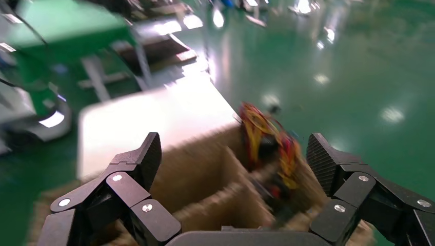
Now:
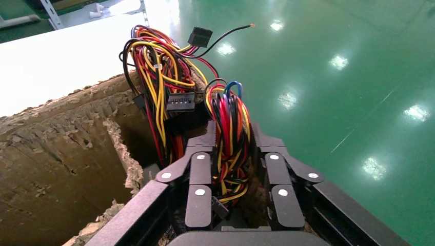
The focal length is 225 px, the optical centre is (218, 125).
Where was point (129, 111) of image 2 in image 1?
[233, 143]
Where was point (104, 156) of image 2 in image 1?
[215, 167]
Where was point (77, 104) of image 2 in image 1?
[213, 137]
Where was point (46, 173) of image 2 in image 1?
[189, 171]
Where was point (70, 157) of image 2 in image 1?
[201, 164]
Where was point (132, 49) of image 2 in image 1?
[243, 113]
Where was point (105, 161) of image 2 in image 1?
[214, 170]
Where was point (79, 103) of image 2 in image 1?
[214, 136]
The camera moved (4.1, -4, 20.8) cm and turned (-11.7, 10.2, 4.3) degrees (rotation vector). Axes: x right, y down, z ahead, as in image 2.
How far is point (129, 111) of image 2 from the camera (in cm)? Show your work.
In image 1: (233, 143)
Lens distortion: small
With the camera's turn undone = (233, 143) rotated by (11.7, -10.2, -4.3) degrees = (192, 97)
Parallax in x = 192 - 129 = 63 px
Pixels from centre = 192 - 218 = -26 px
Depth = (focal length × move right - pixels from centre × move ahead) / parallax = (225 × 4.1 - (-26) × 20.8) / 63 = (922.5 - (-540.8)) / 63 = 1463.3 / 63 = 23.2 cm
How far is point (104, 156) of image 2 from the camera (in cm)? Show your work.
In image 1: (215, 167)
Lens distortion: small
With the camera's turn undone = (215, 167) rotated by (11.7, -10.2, -4.3) degrees = (176, 122)
Parallax in x = 176 - 104 = 72 px
Pixels from centre = 176 - 218 = -42 px
Depth = (focal length × move right - pixels from centre × move ahead) / parallax = (225 × 4.1 - (-42) × 20.8) / 72 = (922.5 - (-873.6)) / 72 = 1796.1 / 72 = 24.9 cm
